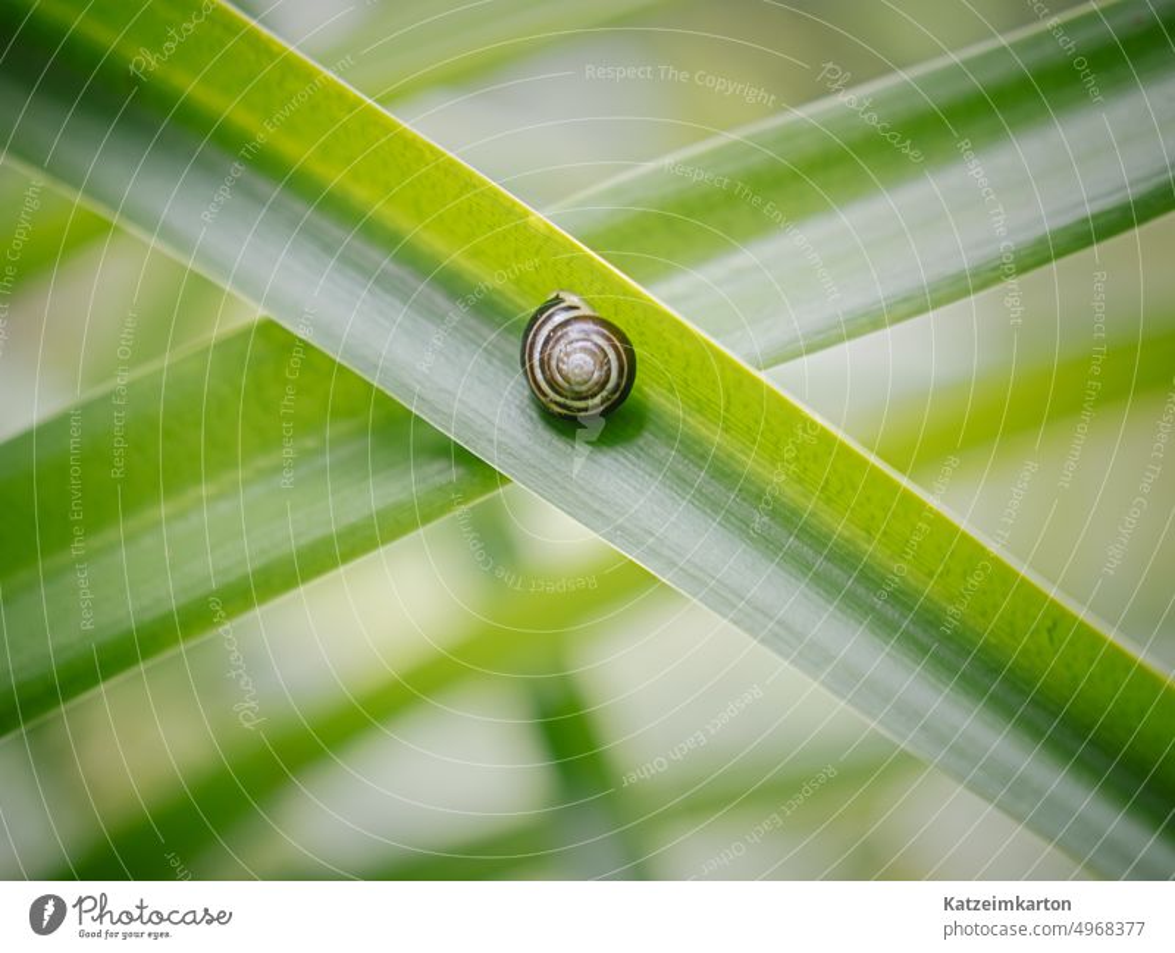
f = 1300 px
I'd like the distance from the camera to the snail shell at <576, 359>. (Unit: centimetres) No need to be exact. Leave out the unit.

20

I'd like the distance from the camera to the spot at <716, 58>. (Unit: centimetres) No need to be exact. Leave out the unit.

27

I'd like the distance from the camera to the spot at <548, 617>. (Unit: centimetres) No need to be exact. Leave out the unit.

26

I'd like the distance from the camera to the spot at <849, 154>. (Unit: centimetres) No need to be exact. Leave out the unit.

23

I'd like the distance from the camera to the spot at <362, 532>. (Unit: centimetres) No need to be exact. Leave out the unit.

21

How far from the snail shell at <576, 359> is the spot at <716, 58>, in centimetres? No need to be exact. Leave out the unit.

10

